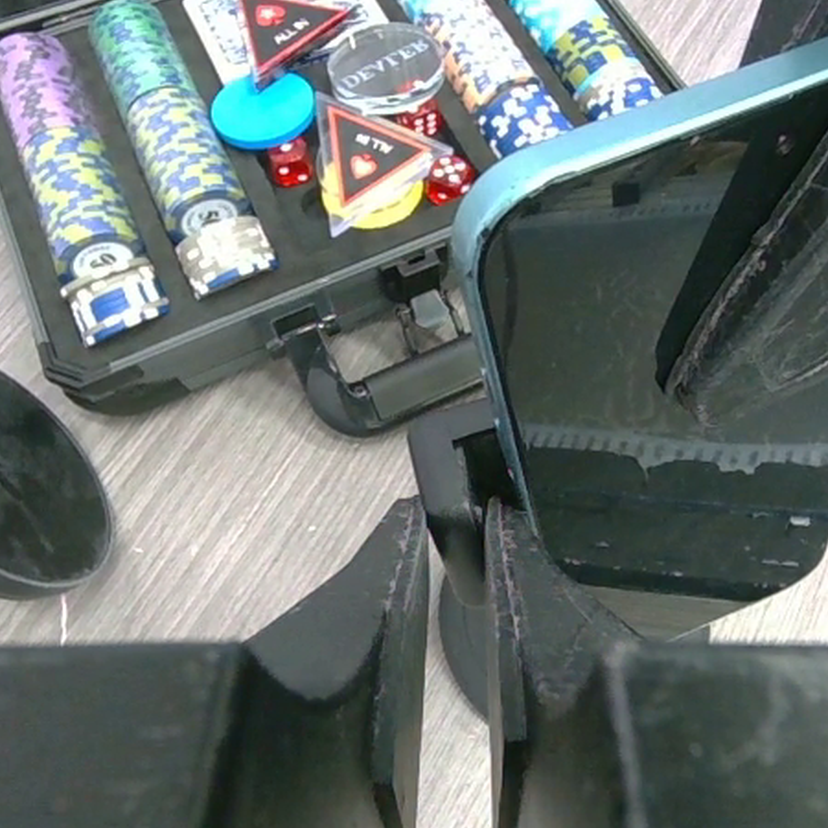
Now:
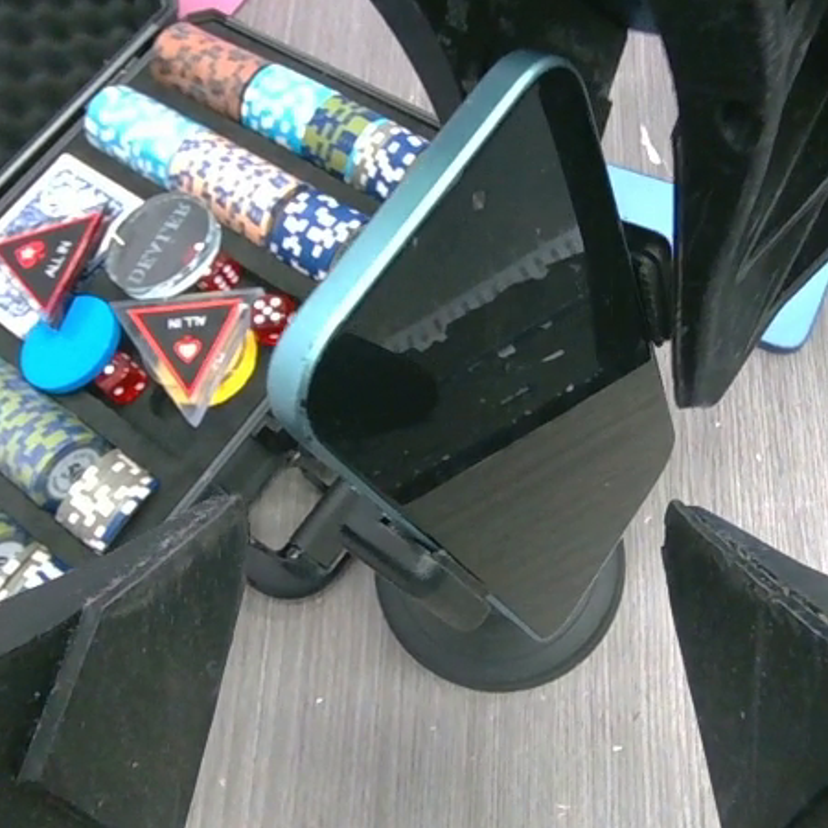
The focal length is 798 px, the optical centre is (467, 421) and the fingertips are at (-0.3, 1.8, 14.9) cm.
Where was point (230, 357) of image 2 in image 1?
[394, 195]
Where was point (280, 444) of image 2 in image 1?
[399, 291]
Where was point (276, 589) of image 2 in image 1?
[326, 413]
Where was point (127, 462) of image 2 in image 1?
[261, 233]
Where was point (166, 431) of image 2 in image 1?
[305, 227]
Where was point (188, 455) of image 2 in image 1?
[317, 255]
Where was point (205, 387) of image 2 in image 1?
[358, 207]
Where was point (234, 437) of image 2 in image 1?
[365, 260]
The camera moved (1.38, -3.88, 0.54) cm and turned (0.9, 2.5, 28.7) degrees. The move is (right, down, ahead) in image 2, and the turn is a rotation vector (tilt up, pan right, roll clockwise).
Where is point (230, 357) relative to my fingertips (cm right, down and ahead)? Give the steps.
In image 1: (394, 195)
Lens distortion: small
With the camera's turn undone = (394, 195) rotated by (-0.9, -2.5, -28.7) degrees = (263, 278)
Shift in y = 278 - 357 = -79 px
Pixels from centre = 278 - 421 = -143 px
Depth = (focal length * move down - pixels from centre * move ahead) / shift = (798 * (-3.88) - (-143) * 0.54) / (-79) = (-3096.24 - (-77.22)) / (-79) = -3019.02 / (-79) = 38.2 cm
Right of the camera = (x - centre x) * depth / focal length = (230 - 467) * 38.2 / 798 = -11.3 cm
Down from the camera = (y - centre y) * depth / focal length = (357 - 421) * 38.2 / 798 = -3.1 cm
Offset = (right, down, depth) - fingertips = (-11.3, -3.1, 38.2) - (-0.3, 1.8, 14.9) = (-11.0, -4.9, 23.3) cm
Would the fingertips close on that exact spot? no
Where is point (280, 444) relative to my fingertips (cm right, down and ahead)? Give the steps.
In image 1: (399, 291)
Lens distortion: small
With the camera's turn undone = (399, 291) rotated by (-0.9, -2.5, -28.7) degrees = (314, 360)
Shift in y = 360 - 444 = -84 px
Pixels from centre = 360 - 421 = -61 px
Depth = (focal length * move down - pixels from centre * move ahead) / shift = (798 * (-3.88) - (-61) * 0.54) / (-84) = (-3096.24 - (-32.94)) / (-84) = -3063.3 / (-84) = 36.5 cm
Right of the camera = (x - centre x) * depth / focal length = (280 - 467) * 36.5 / 798 = -8.6 cm
Down from the camera = (y - centre y) * depth / focal length = (444 - 421) * 36.5 / 798 = 1.1 cm
Offset = (right, down, depth) - fingertips = (-8.6, 1.1, 36.5) - (-0.3, 1.8, 14.9) = (-8.3, -0.7, 21.6) cm
Would the fingertips close on that exact spot? no
